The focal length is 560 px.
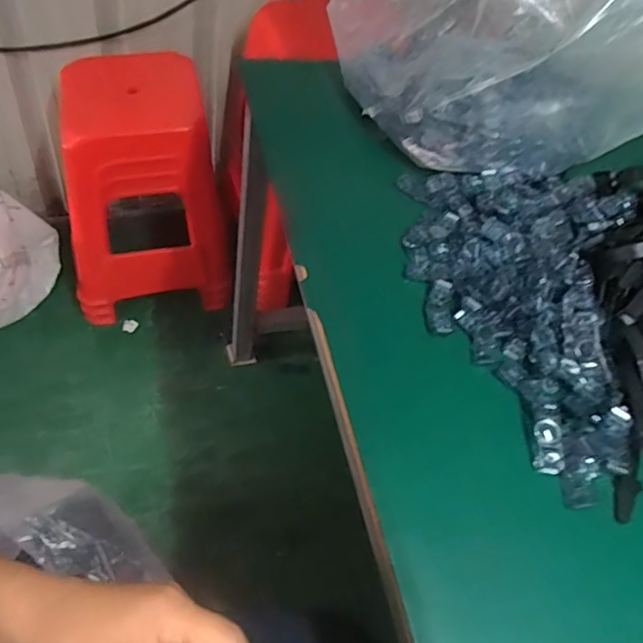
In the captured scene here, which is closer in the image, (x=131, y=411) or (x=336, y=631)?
(x=336, y=631)

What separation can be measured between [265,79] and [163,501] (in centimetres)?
84.9

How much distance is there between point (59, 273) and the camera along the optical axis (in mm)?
1484

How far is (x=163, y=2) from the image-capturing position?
1.33 metres

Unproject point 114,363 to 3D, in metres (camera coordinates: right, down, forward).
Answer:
(-0.512, 0.103, 1.329)

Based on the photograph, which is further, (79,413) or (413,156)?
(79,413)

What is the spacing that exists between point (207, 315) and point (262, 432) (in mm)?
329

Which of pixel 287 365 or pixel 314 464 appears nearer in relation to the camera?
pixel 314 464

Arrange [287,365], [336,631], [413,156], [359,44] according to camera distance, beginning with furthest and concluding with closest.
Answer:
1. [287,365]
2. [359,44]
3. [413,156]
4. [336,631]

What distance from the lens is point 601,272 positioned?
0.54 metres

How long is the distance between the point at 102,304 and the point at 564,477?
1.17 metres

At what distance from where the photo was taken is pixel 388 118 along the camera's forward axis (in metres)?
0.69

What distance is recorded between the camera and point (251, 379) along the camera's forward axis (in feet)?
4.41

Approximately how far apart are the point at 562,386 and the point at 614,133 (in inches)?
12.36

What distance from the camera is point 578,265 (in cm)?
54.3

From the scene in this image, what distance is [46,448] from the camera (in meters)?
1.18

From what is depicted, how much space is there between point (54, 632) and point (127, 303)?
1215mm

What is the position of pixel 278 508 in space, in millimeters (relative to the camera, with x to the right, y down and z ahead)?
(-95, 385, 1178)

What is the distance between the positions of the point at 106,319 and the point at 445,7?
1050 mm

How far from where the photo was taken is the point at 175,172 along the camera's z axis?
113.2 centimetres

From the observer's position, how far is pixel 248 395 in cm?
132.4

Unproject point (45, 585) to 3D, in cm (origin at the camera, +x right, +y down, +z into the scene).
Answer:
(-14.9, 14.2, 29.0)

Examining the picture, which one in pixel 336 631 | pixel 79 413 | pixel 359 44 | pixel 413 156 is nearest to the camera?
pixel 336 631
